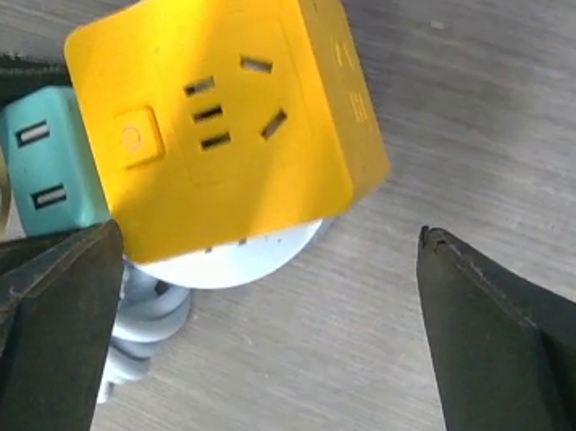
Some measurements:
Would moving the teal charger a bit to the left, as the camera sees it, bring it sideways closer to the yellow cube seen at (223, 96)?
no

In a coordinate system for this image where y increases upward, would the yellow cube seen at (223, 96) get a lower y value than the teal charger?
no

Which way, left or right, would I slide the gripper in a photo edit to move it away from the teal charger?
right

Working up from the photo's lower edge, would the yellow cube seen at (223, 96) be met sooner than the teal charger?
no

